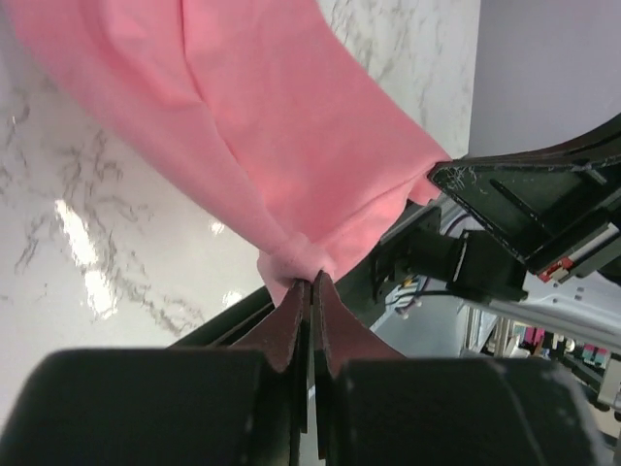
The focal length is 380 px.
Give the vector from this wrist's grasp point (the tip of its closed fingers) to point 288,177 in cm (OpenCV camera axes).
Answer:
(-1.5, -5.3, 7.8)

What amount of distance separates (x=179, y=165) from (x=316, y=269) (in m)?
0.082

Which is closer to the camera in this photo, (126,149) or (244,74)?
(126,149)

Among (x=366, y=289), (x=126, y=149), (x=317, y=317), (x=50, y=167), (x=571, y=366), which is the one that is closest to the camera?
(x=317, y=317)

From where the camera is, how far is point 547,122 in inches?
25.20

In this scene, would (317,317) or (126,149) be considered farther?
(126,149)

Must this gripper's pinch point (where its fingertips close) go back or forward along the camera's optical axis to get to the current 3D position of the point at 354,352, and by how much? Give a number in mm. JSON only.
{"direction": "back", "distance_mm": 74}

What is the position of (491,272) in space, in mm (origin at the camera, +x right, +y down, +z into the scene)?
(200, 43, 433)

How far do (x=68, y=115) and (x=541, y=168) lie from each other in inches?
10.11

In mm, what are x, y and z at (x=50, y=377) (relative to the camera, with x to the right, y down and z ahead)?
(-23, 12, 33)

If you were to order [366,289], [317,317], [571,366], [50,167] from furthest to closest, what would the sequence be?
[571,366]
[366,289]
[50,167]
[317,317]

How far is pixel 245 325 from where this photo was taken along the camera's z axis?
320 mm

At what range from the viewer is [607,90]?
57.6cm

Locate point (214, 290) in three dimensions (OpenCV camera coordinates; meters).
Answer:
(-0.076, 0.042, 0.285)

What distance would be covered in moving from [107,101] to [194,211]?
0.099 metres

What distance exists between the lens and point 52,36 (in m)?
0.165

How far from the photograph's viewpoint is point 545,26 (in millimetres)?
591

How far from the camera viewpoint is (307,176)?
9.00 inches

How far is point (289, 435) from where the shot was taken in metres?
0.062

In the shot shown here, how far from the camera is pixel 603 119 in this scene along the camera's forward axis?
594mm

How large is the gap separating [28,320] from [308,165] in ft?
0.559

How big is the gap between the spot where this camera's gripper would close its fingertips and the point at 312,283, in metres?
0.020

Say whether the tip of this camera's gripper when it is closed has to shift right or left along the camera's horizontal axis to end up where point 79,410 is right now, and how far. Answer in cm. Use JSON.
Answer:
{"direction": "left", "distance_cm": 1.8}

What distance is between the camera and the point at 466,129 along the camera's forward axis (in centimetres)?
64.4

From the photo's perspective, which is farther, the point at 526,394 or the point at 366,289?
the point at 366,289

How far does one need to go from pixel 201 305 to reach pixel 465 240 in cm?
33.4

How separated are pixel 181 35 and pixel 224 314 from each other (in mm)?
195
